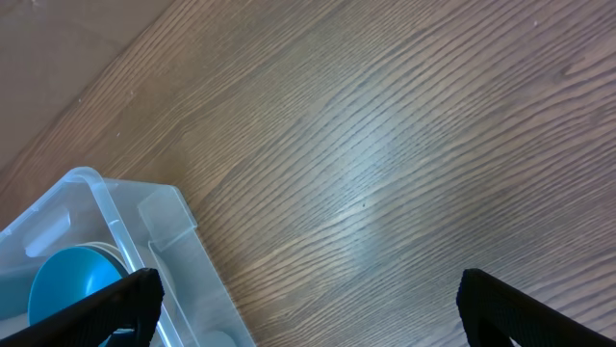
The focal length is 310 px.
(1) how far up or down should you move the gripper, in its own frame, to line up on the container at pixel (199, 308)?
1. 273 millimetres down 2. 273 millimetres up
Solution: 1
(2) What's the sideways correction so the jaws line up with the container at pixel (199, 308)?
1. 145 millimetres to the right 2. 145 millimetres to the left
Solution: 2
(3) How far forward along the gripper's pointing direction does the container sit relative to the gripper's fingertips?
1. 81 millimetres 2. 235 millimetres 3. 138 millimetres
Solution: 2
